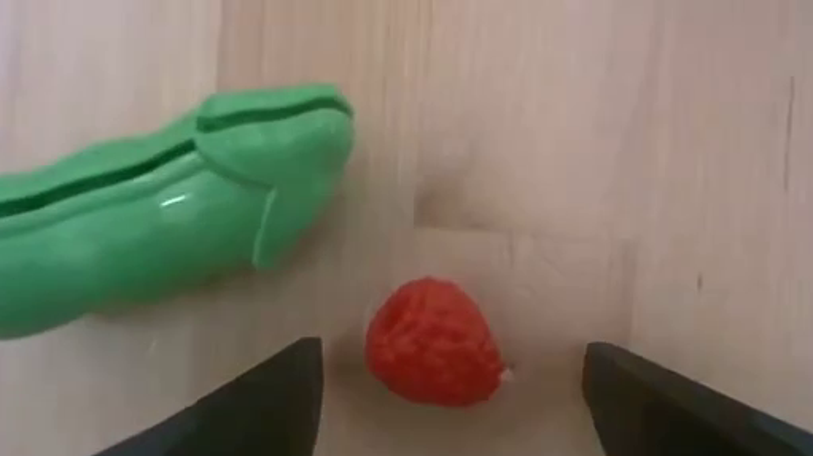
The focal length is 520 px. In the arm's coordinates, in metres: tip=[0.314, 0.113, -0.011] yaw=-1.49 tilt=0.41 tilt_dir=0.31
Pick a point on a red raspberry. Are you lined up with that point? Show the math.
Red raspberry: pixel (433, 358)
Going straight down, the gripper lands at: (461, 368)
Error right in the image ≈ -0.005 m
Error up in the image ≈ 0.004 m
Image right, in the arm's axes = (cos(yaw), sin(yaw)) = (cos(-1.49), sin(-1.49)) = (0.081, -0.997)
Image up, in the arm's axes = (-sin(yaw), cos(yaw)) = (0.997, 0.081)
Move = error right × image right + error up × image up = -0.005 × (0.081, -0.997) + 0.004 × (0.997, 0.081) = (0.004, 0.005) m
Target = tip + move = (0.314, 0.113) + (0.004, 0.005) = (0.318, 0.118) m
Length of the move = √(0.004² + 0.005²) = 0.006 m
Lined up (within 0.02 m)? 0.006 < 0.02, so yes
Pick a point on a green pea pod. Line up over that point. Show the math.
Green pea pod: pixel (75, 237)
Going straight down, the gripper lands at: (461, 368)
Error right in the image ≈ -0.067 m
Error up in the image ≈ 0.026 m
Image right, in the arm's axes = (cos(yaw), sin(yaw)) = (cos(-1.49), sin(-1.49)) = (0.081, -0.997)
Image up, in the arm's axes = (-sin(yaw), cos(yaw)) = (0.997, 0.081)
Move = error right × image right + error up × image up = -0.067 × (0.081, -0.997) + 0.026 × (0.997, 0.081) = (0.020, 0.069) m
Target = tip + move = (0.314, 0.113) + (0.020, 0.069) = (0.334, 0.182) m
Length of the move = √(0.020² + 0.069²) = 0.072 m
Lined up before the move (within 0.02 m)? 0.072 ≥ 0.02, so no
